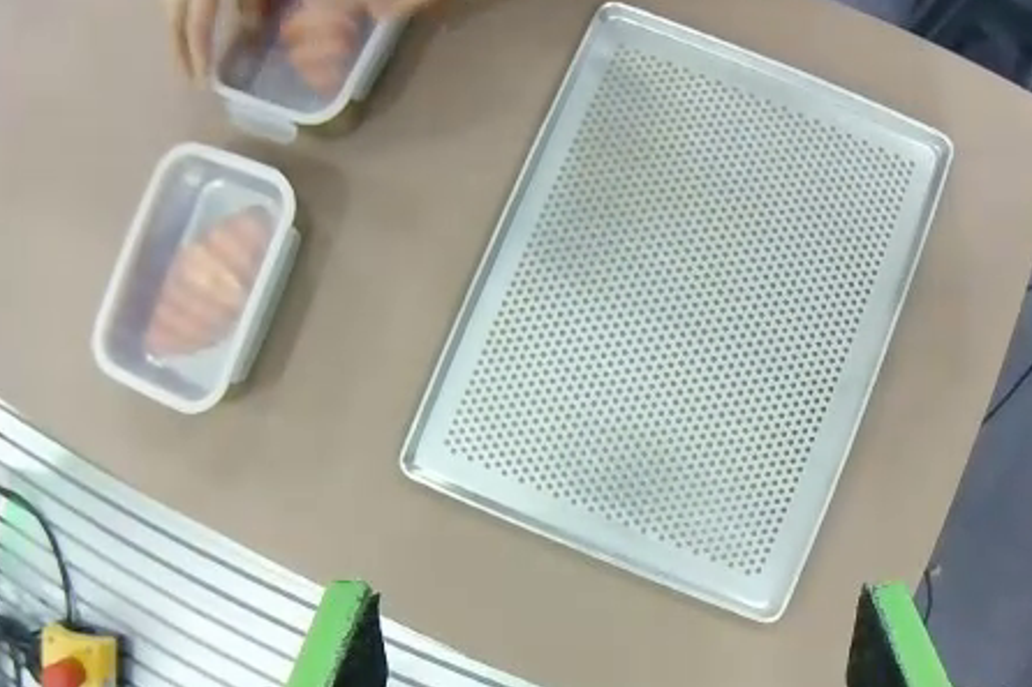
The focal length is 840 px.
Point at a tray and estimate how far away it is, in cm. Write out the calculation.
Pixel: (651, 382)
Opposite edges: (584, 552), (783, 66)
Size in the image = sqrt((783 - 584)^2 + (552 - 66)^2) = 525 px
True size ≈ 41.0 cm
Depth = focal length * true size / size in the image = 840 * 41.0 / 525 = 65.6 cm
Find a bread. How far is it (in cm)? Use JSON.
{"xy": [214, 269], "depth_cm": 60.1}
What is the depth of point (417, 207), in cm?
63.4
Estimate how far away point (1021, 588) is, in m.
1.492
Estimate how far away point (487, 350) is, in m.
0.622
